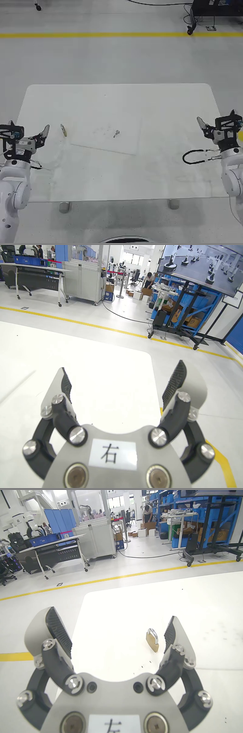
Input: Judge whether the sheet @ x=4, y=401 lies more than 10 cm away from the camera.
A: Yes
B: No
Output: A
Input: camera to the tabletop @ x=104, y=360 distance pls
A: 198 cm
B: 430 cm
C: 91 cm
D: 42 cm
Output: D
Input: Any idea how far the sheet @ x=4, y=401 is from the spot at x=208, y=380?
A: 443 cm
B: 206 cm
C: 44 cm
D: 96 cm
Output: B
